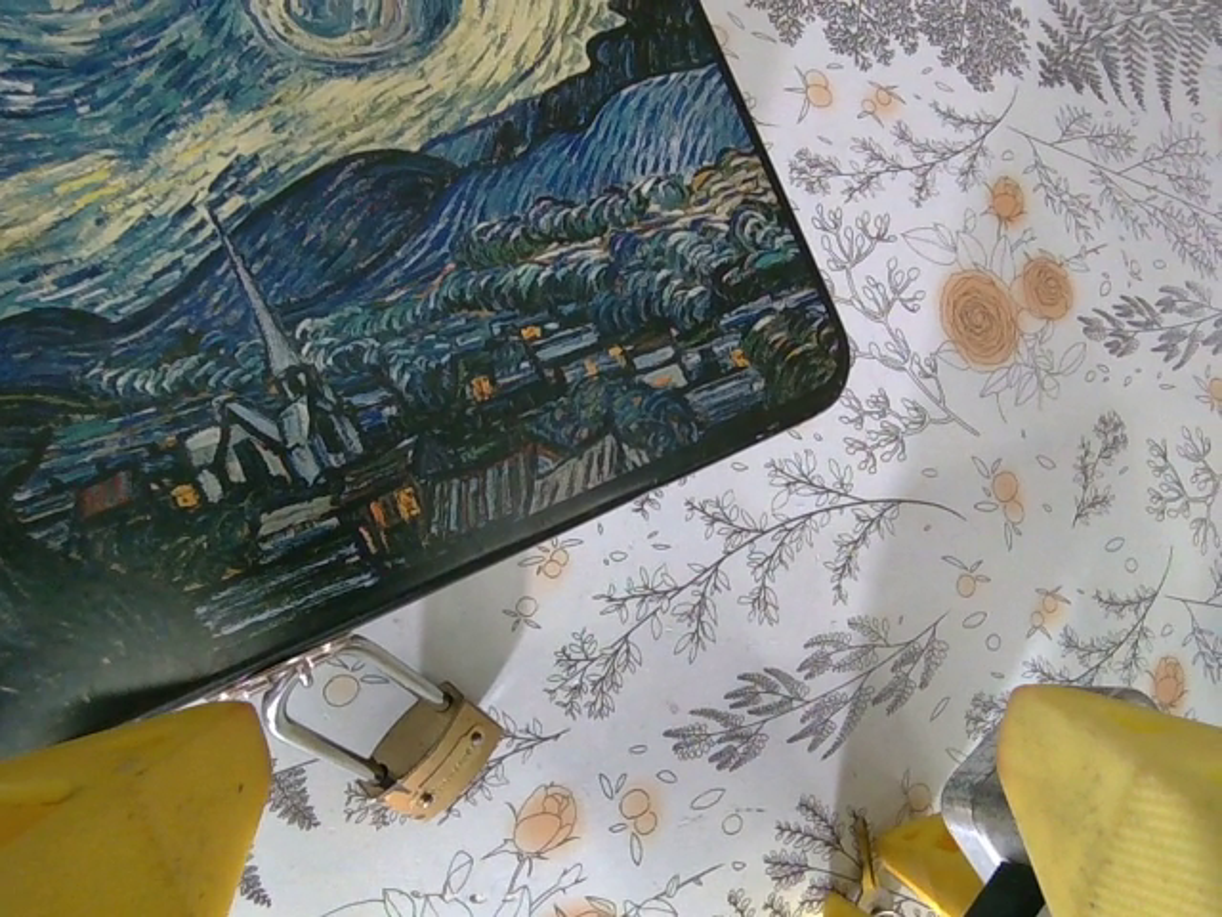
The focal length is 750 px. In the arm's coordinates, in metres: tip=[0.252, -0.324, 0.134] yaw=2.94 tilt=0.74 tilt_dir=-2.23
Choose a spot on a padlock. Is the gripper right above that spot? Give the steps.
Padlock: pixel (426, 763)
Spot straight below the gripper: (468, 668)
Gap right in the image ≈ -0.013 m
Gap up in the image ≈ -0.019 m
Image right, in the arm's axes = (cos(yaw), sin(yaw)) = (cos(2.94), sin(2.94)) = (-0.980, 0.200)
Image up, in the arm's axes = (-sin(yaw), cos(yaw)) = (-0.200, -0.980)
Move = gap right × image right + gap up × image up = -0.013 × (-0.980, 0.200) + (-0.019) × (-0.200, -0.980) = (0.017, 0.016) m
New position = tip + move = (0.252, -0.324) + (0.017, 0.016) = (0.269, -0.308) m
Distance to move = √(0.017² + 0.016²) = 0.023 m
Lined up (within 0.02 m)? 0.023 ≥ 0.02, so no
